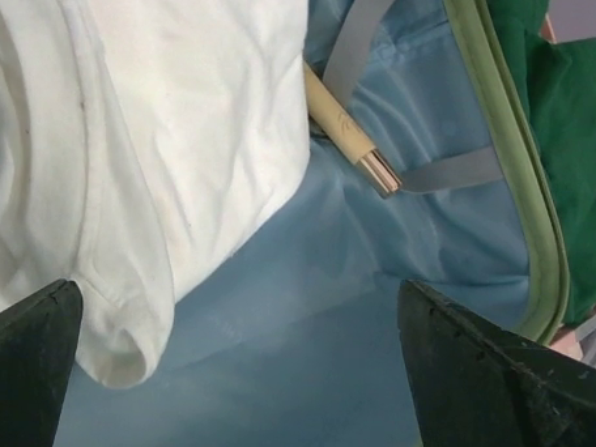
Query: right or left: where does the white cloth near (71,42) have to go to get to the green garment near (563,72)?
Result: Right.
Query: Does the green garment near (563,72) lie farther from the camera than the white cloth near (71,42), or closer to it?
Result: Farther.
